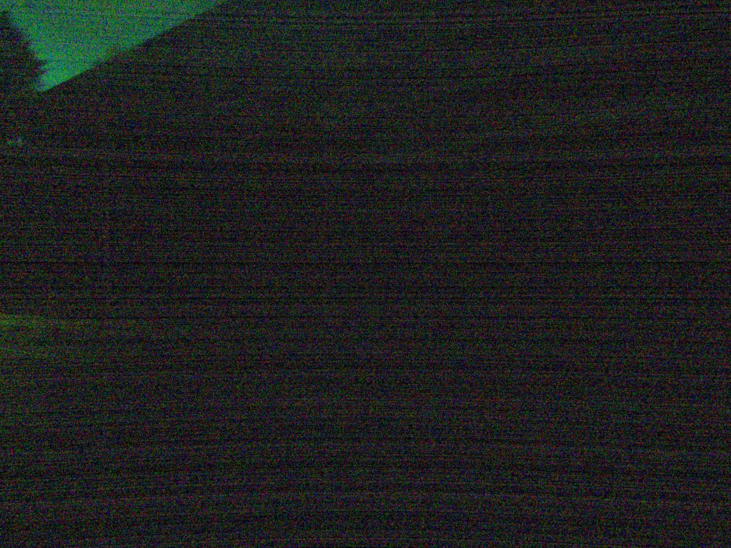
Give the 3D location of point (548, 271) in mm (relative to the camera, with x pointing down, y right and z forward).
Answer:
(-61, 3957, 9765)

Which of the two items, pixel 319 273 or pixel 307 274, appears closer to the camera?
pixel 319 273

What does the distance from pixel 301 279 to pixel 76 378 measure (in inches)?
269

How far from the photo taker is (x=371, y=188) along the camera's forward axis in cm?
2273

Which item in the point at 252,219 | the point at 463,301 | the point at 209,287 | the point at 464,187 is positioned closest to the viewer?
the point at 463,301

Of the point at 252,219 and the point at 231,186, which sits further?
the point at 231,186

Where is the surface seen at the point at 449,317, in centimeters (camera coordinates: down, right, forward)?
(90, 183, 976)

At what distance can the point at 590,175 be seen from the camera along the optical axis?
18.9 m

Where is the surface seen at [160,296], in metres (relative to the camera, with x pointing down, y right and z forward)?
(0.75, -7.25, 15.73)

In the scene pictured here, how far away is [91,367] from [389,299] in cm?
628

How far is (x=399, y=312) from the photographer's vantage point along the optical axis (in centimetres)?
983

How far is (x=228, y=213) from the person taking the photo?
86.1ft

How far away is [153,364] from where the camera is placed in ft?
28.2

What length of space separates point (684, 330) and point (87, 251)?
132 ft

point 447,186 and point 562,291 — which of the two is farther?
point 447,186

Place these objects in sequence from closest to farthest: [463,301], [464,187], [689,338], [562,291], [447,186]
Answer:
[689,338] < [562,291] < [463,301] < [464,187] < [447,186]

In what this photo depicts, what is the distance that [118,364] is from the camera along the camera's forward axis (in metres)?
8.49

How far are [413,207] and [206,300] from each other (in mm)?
8287

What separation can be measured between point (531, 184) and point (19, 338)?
16622 millimetres

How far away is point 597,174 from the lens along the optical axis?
744 inches

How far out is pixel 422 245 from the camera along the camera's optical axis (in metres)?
16.7

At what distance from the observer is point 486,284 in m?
10.0

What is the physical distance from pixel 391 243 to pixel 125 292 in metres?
10.6
